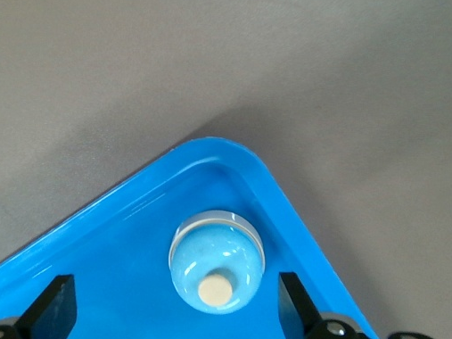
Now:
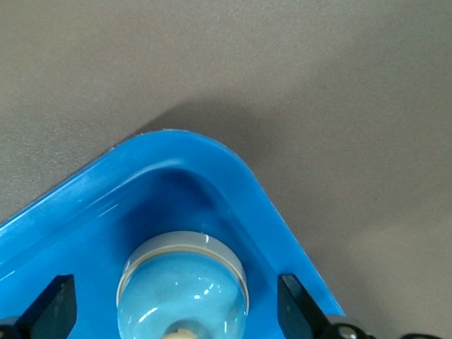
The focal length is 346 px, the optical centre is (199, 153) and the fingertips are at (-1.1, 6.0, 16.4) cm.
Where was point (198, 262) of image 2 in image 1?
[227, 231]
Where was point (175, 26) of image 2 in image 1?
[212, 66]
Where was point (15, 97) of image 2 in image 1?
[100, 114]
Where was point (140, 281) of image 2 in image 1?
[186, 244]
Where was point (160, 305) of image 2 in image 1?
[201, 258]
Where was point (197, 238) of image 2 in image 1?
[226, 215]
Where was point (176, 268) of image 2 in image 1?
[211, 234]
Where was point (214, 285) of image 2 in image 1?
[239, 247]
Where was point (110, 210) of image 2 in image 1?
[165, 195]
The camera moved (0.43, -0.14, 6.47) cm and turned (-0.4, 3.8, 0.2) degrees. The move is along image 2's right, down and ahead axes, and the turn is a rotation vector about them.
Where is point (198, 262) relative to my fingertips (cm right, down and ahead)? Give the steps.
Match in image 1: (227, 231)
Lens distortion: small
Without the rotation = (227, 231) rotated by (0.4, -3.8, -0.2) degrees = (204, 228)
Shift in y = 228 - 262 = -34 px
Pixels from centre = 228 - 153 = 75 px
Depth = (focal length × move down - pixels from centre × move ahead) / shift = (346 × (-0.14) - 75 × 6.47) / (-34) = (-48.44 - 485.25) / (-34) = -533.69 / (-34) = 15.7 cm
Right of the camera = (x - centre x) × depth / focal length = (198 - 199) × 15.7 / 346 = 0.0 cm
Down from the camera = (y - centre y) × depth / focal length = (262 - 153) × 15.7 / 346 = 4.9 cm
From the fingertips = (right, down, depth) - fingertips = (0.0, 4.9, 15.7) - (-1.1, 6.0, 16.4) = (1.1, -1.1, -0.7) cm
Between the fingers? maybe
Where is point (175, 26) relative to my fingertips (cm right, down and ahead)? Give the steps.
Match in image 1: (212, 66)
Lens distortion: small
Without the rotation = (212, 66) rotated by (0.4, -3.8, -0.2) degrees = (189, 63)
Shift in y = 63 - 26 = 37 px
Pixels from centre = 63 - 153 = -90 px
Depth = (focal length × move down - pixels from centre × move ahead) / shift = (346 × (-0.14) - (-90) × 6.47) / 37 = (-48.44 - (-582.3)) / 37 = 533.86 / 37 = 14.4 cm
Right of the camera = (x - centre x) × depth / focal length = (175 - 199) × 14.4 / 346 = -1.0 cm
Down from the camera = (y - centre y) × depth / focal length = (26 - 153) × 14.4 / 346 = -5.3 cm
From the fingertips = (right, down, depth) - fingertips = (-1.0, -5.3, 14.4) - (-1.1, 6.0, 16.4) = (0.1, -11.3, -2.0) cm
Between the fingers? no
